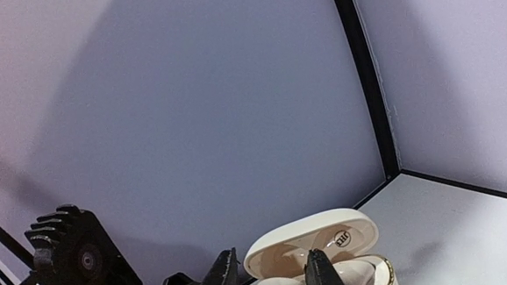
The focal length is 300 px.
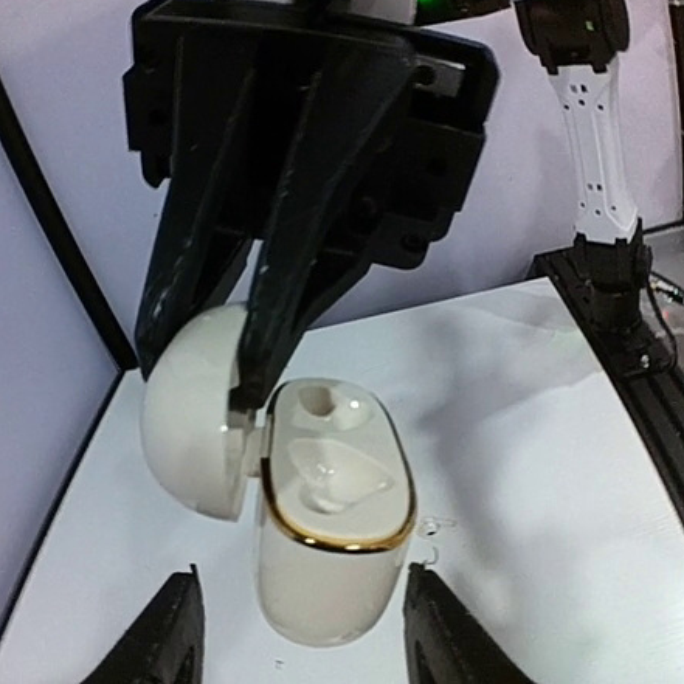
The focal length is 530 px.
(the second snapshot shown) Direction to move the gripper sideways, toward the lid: left.
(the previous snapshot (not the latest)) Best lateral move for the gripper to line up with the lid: right.
